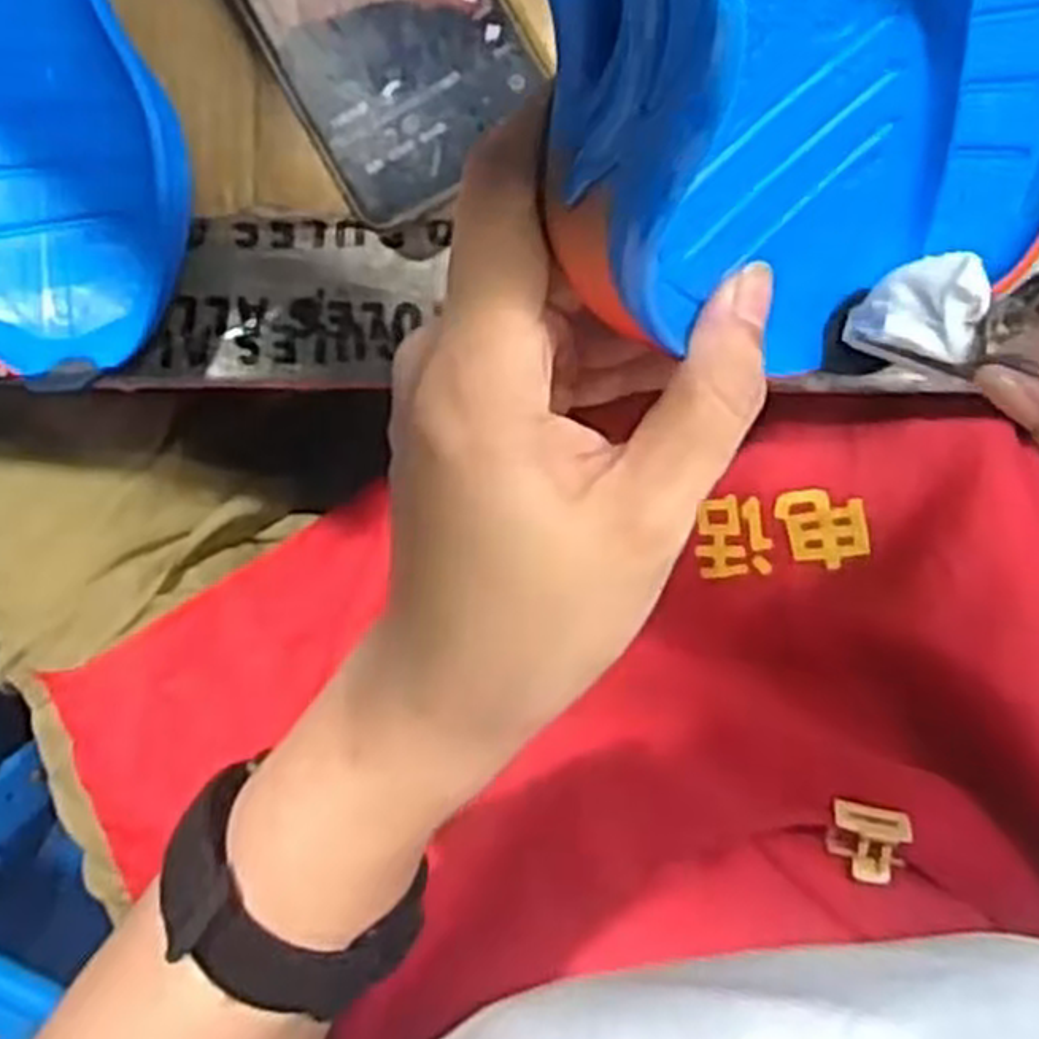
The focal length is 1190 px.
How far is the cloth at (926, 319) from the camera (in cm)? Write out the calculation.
Edge pixels: (848, 312), (988, 312)
Physical size: about 3.1 cm
Apparent size = 988 - 848 = 140 px
Distance from the camera = focal length * physical size / apparent size = 1190 * 3.1 / 140 = 26.4 cm
